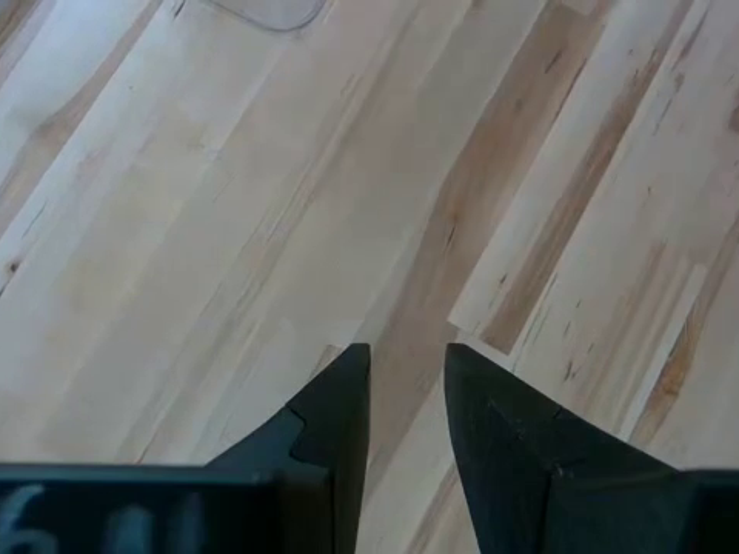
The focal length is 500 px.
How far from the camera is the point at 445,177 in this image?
1.052ft

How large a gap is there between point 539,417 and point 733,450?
316 millimetres

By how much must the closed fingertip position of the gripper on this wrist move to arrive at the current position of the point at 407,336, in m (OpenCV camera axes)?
(0.013, 0.016, 0.197)

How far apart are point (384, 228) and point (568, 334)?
0.436 ft

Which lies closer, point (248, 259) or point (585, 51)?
point (248, 259)

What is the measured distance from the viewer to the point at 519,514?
0.07 metres

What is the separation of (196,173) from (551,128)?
232 millimetres

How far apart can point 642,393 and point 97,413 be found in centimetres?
33.2

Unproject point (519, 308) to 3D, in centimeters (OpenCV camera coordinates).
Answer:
(9.3, 2.0, 31.1)

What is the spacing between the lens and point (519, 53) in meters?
0.33

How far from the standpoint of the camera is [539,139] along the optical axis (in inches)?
12.82

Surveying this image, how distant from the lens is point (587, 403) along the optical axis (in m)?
0.30

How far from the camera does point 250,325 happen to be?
305 millimetres

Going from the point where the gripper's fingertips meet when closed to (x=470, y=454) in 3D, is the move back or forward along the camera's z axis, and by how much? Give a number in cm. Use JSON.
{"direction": "back", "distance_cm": 2.1}

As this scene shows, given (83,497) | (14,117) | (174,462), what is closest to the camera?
(83,497)

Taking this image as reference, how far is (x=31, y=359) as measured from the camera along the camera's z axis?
29.9cm

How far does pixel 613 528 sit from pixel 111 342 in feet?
1.02

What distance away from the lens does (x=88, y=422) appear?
29.5cm

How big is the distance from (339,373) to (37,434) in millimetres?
292

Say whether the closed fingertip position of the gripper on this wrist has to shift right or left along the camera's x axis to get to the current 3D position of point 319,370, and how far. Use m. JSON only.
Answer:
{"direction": "left", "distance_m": 0.040}

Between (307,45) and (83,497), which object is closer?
(83,497)

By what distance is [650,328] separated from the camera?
1.020ft

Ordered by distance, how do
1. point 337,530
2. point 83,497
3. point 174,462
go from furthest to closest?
point 174,462 > point 337,530 > point 83,497

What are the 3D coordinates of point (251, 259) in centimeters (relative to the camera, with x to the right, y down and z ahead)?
(-7.3, -1.1, 31.1)

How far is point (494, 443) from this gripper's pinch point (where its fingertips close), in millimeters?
34

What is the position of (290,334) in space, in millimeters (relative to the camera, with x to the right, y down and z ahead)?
(-49, 35, 305)

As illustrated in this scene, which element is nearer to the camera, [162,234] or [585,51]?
[162,234]
